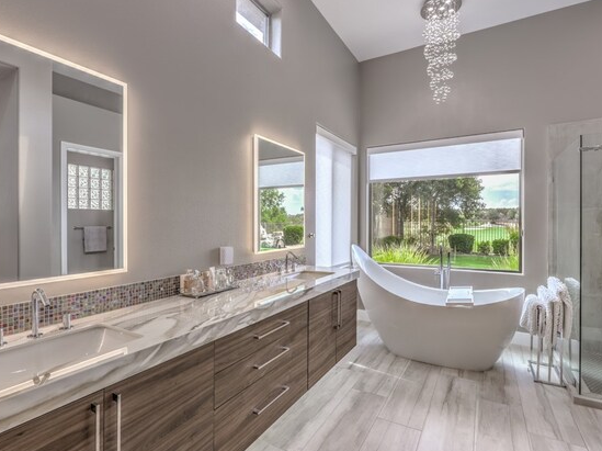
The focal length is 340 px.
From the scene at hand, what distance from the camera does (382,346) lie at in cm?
357

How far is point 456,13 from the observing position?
337cm

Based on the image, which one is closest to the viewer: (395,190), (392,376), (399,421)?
(399,421)

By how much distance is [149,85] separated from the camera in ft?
6.05

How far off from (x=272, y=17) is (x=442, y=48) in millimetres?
2031

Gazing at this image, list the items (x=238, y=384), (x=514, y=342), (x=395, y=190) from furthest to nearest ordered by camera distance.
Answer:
(x=395, y=190), (x=514, y=342), (x=238, y=384)

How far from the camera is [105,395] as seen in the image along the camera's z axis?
1.06 m

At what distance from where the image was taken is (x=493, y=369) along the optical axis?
10.1 ft

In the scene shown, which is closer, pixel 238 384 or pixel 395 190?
pixel 238 384

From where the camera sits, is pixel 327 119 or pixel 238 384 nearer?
pixel 238 384

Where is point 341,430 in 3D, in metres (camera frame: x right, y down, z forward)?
(0.25, 1.29, 2.16)

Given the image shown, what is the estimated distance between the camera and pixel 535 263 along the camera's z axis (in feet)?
11.8

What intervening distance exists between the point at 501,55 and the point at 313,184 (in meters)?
2.56

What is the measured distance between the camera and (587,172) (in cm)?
280

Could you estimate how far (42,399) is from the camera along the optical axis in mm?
885

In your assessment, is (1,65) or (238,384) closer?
(1,65)

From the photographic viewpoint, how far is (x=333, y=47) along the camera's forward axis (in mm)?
3859

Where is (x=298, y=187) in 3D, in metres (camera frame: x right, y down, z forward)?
(-0.02, -0.36, 3.21)

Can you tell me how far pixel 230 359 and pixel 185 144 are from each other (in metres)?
1.27

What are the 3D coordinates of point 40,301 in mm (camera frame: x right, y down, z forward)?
(-1024, 296, 1336)

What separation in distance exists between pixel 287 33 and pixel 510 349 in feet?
12.6

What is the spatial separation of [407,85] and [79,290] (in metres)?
4.10

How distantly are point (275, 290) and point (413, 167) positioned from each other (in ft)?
9.40
